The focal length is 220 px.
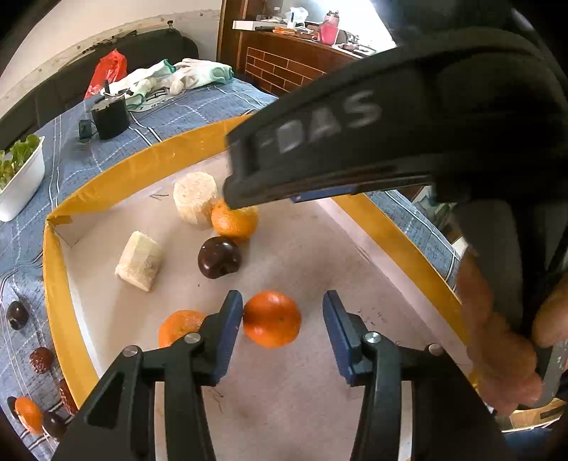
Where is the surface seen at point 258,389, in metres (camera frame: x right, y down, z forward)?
(-0.016, 0.093, 0.111)

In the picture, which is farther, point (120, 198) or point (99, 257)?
point (120, 198)

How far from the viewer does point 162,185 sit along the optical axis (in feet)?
0.578

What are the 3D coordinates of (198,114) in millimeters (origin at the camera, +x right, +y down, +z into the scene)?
(-119, -176, 255)

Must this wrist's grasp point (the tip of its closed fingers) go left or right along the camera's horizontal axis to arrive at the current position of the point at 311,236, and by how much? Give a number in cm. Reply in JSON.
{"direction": "right", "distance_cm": 2.3}

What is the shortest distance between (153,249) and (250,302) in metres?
0.073

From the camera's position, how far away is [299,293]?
0.487 ft

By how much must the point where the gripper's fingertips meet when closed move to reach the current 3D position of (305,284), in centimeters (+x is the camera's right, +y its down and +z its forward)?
(1.6, -0.3, 2.2)

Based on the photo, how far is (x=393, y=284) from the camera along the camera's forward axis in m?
0.161

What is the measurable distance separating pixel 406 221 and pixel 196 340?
0.723 ft

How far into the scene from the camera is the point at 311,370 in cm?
12.2

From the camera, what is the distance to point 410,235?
199 mm

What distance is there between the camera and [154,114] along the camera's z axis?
10.07 inches

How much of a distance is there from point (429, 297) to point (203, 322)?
156 mm

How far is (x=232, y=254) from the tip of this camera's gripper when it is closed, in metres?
0.041

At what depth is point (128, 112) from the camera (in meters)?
0.261

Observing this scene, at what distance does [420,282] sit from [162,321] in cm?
18.6

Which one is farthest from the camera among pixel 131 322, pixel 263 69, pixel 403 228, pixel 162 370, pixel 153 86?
pixel 263 69

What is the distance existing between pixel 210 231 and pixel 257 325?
85 mm

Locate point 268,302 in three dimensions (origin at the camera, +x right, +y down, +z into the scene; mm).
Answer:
(-8, 35, 115)

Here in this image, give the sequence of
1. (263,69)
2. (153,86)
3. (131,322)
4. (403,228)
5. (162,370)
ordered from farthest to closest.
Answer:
(263,69), (153,86), (403,228), (131,322), (162,370)

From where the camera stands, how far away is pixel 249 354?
12.3 centimetres

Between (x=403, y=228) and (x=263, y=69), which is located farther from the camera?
(x=263, y=69)

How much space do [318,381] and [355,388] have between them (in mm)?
27

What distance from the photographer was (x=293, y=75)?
2.492 feet

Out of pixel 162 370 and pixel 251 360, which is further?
pixel 251 360

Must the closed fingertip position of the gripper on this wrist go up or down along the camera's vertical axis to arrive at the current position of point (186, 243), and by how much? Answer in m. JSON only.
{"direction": "up", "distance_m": 0.031}
